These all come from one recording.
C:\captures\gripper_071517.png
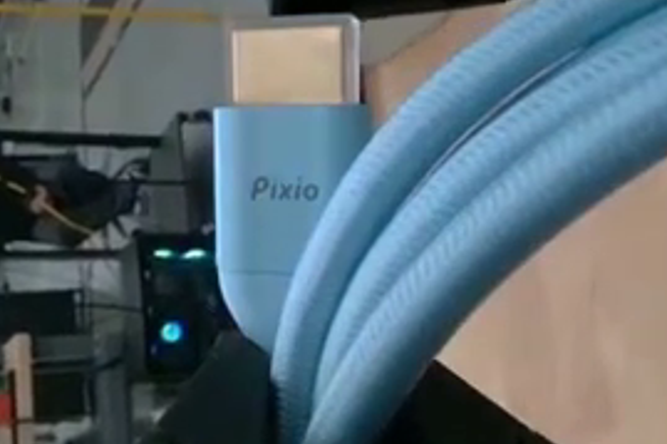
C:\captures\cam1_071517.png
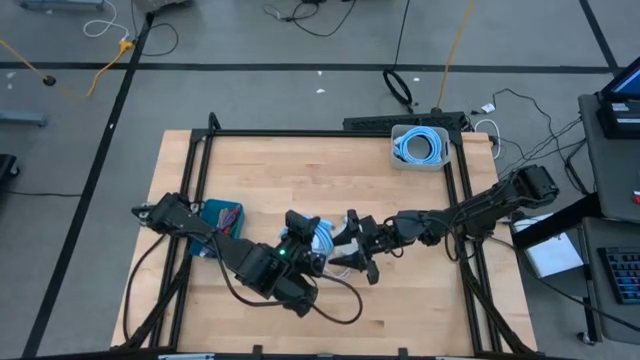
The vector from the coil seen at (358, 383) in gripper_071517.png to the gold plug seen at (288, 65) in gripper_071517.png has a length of 42 millimeters.
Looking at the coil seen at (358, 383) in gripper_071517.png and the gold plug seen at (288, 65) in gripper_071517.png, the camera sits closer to the coil.
